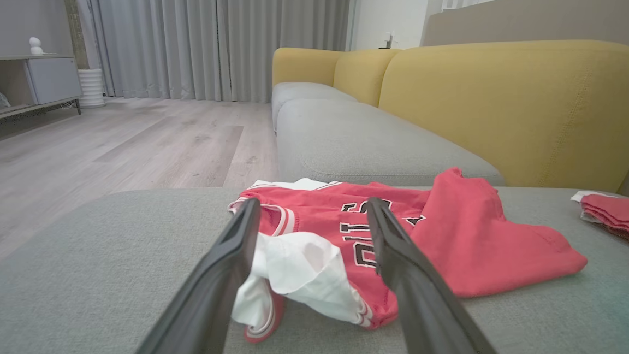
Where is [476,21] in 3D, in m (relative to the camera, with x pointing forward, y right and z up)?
(1.280, 0.781, 0.751)

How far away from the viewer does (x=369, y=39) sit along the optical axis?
265.1 centimetres

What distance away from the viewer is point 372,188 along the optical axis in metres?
0.381

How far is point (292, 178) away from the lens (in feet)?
2.261

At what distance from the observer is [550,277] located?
0.247 meters

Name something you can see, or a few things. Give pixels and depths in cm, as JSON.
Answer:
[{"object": "yellow backrest", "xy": [509, 103], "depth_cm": 74.5}]

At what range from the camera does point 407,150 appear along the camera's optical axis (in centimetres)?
71.1

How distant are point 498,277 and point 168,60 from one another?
3.824 metres

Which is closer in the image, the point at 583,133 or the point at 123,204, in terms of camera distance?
the point at 123,204

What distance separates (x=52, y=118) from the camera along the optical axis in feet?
6.948

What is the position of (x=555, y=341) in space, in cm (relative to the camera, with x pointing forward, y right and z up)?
(19.3, 18.7, -12.7)

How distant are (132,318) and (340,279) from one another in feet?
0.534

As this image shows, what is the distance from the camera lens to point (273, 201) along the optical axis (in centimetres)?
35.4

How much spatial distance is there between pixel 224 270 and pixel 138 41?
3942 millimetres

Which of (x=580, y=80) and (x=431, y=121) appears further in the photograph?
(x=431, y=121)

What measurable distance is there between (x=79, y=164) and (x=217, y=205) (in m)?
1.473

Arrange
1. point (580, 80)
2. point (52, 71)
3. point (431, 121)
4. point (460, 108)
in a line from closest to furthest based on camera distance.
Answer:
1. point (580, 80)
2. point (460, 108)
3. point (431, 121)
4. point (52, 71)

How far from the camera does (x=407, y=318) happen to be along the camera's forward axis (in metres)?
0.070
